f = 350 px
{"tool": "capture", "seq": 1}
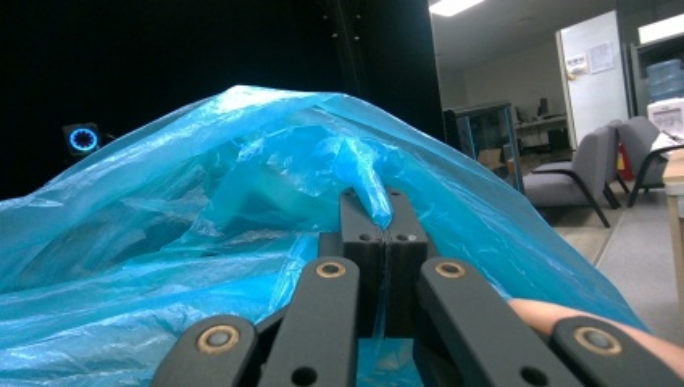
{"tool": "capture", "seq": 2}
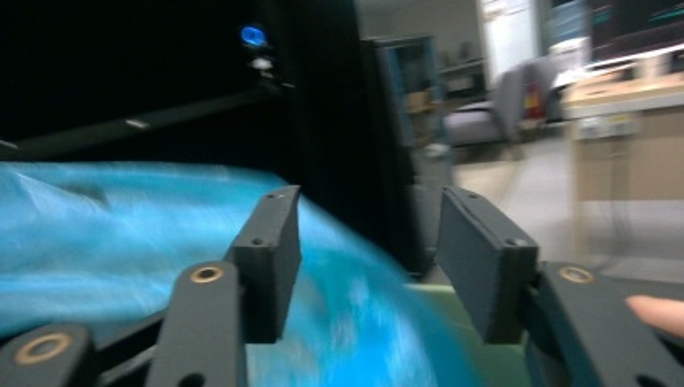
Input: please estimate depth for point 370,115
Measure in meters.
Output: 1.35
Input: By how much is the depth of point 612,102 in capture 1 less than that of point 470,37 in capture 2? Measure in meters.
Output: 0.98
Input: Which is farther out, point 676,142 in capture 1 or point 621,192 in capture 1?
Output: point 621,192 in capture 1
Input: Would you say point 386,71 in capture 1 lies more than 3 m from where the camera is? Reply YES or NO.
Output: NO
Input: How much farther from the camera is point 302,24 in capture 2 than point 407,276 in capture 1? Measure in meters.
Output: 1.22
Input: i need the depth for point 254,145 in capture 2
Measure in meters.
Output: 1.32
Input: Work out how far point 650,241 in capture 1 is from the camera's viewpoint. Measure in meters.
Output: 2.37
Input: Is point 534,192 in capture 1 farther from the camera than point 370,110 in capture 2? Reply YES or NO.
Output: YES
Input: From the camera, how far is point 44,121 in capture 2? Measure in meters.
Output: 0.85
